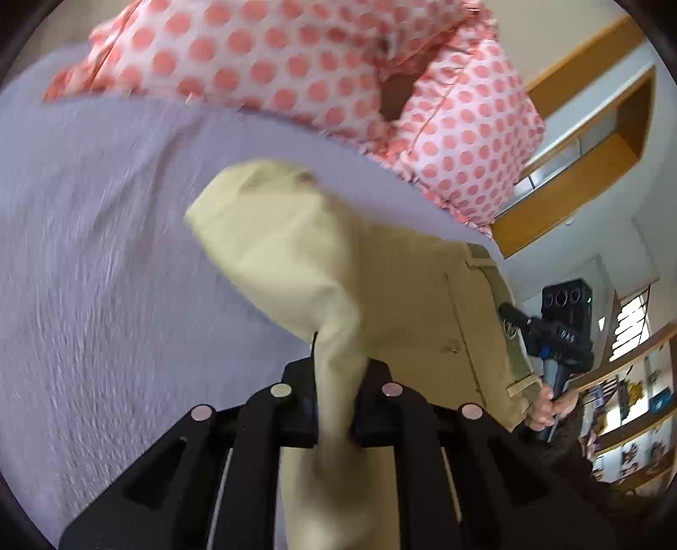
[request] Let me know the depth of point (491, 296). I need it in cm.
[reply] 26.9 centimetres
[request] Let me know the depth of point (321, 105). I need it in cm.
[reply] 26.0 centimetres
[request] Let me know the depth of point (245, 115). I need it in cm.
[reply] 22.0 centimetres
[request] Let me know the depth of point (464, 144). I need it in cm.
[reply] 37.0 centimetres
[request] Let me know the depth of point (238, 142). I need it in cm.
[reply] 19.6 centimetres
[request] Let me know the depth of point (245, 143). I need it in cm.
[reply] 20.1 centimetres
